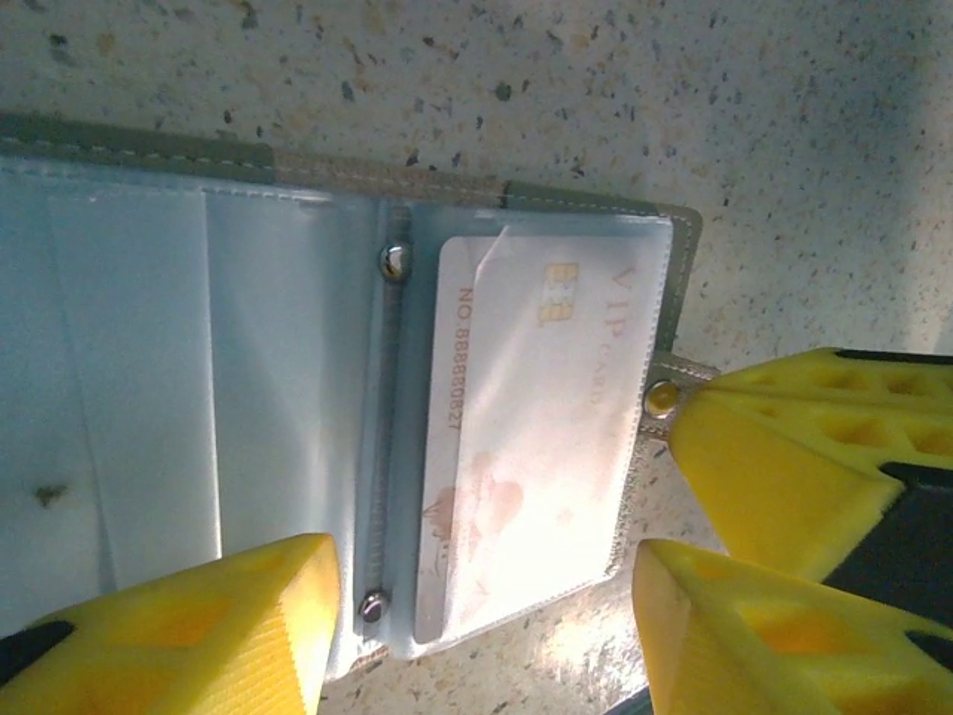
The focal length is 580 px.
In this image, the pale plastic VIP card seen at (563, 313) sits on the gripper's right.
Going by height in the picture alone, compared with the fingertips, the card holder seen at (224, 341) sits higher.
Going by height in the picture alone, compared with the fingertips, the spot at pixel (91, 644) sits lower.
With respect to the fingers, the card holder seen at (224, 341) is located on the left.
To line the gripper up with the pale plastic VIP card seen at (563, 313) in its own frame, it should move 1.5 centimeters to the right and 2.9 centimeters up.
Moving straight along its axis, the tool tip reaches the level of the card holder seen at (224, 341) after 0.9 centimeters.
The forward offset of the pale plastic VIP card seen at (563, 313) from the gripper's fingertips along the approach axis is 3.7 centimeters.
